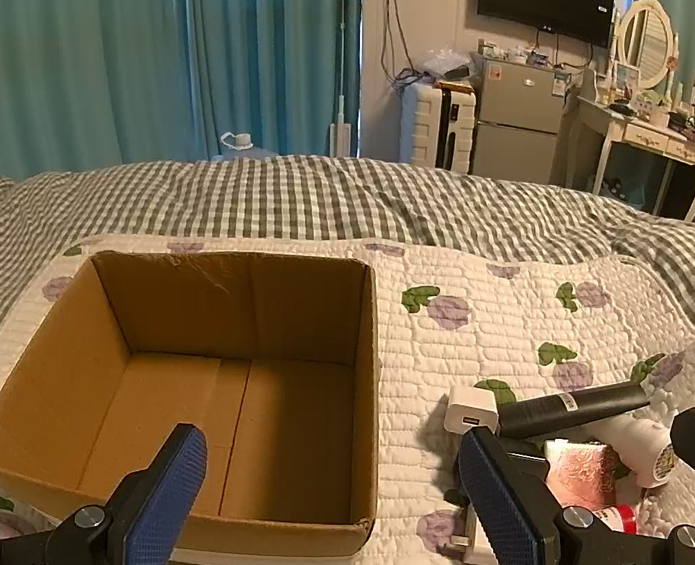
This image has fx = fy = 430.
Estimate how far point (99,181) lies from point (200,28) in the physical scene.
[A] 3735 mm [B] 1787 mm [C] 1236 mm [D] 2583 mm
B

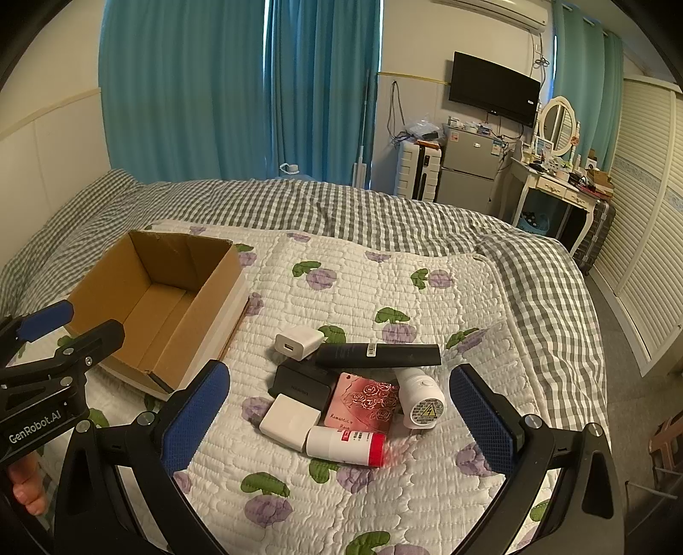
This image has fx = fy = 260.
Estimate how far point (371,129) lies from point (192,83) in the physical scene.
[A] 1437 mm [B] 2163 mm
A

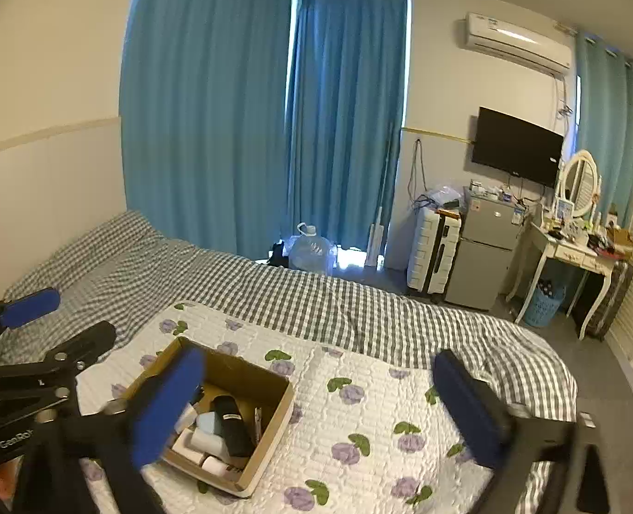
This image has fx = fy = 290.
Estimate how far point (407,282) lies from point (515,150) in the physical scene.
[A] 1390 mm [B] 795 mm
A

